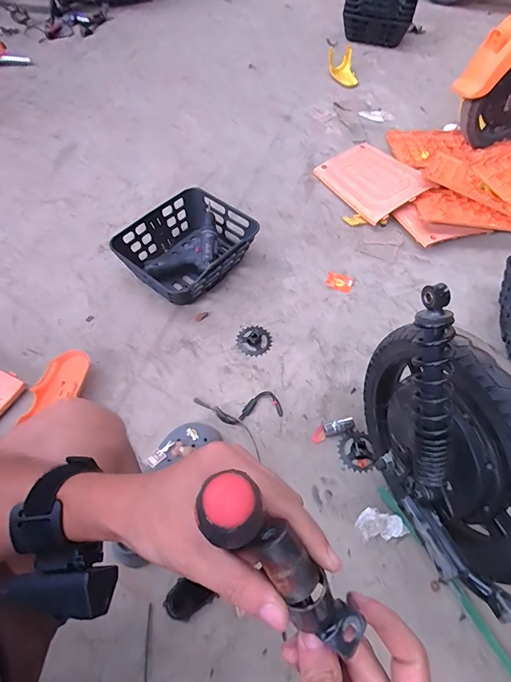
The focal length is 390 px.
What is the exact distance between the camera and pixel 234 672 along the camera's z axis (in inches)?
24.76

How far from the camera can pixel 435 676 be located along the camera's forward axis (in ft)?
2.17

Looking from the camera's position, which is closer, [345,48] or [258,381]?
[258,381]

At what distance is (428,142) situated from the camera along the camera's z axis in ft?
4.95

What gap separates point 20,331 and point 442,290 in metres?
0.94

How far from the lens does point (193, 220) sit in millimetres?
1152

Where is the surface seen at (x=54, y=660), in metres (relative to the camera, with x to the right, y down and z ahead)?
(-0.328, 0.522, 0.635)

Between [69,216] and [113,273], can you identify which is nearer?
[113,273]

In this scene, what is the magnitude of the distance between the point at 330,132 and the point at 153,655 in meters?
1.68

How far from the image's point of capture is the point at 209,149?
138.5 cm

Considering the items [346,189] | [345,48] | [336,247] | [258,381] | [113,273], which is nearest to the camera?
[258,381]

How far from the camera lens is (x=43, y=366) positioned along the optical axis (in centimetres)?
90.8

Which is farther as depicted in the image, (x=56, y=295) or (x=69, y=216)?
(x=69, y=216)

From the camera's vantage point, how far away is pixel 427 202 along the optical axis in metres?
1.23

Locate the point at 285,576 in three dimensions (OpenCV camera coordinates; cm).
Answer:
(1.5, 11.5, 19.0)

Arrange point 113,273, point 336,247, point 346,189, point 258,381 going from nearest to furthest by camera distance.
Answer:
point 258,381, point 113,273, point 336,247, point 346,189

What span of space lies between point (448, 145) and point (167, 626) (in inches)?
69.93

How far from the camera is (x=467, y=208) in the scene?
122.8 cm

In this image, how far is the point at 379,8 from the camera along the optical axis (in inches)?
77.38

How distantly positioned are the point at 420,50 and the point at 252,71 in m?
1.05

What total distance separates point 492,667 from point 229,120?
1.70 meters

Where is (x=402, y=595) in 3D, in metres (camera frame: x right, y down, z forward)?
(0.269, 0.466, 0.712)

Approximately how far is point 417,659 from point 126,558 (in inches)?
24.42
